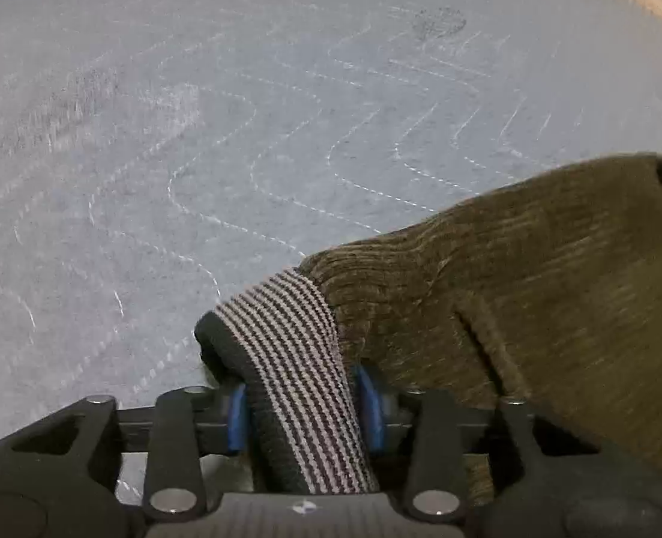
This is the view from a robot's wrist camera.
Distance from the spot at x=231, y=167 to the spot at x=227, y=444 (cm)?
23.2 cm.
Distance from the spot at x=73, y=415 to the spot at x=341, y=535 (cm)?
6.0 cm.
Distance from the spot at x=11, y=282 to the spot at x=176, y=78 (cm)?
22.3 cm.
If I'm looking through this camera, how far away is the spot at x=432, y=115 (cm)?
36.1 cm.
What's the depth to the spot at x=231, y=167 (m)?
0.293 m.
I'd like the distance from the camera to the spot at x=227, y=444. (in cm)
9.3 cm.
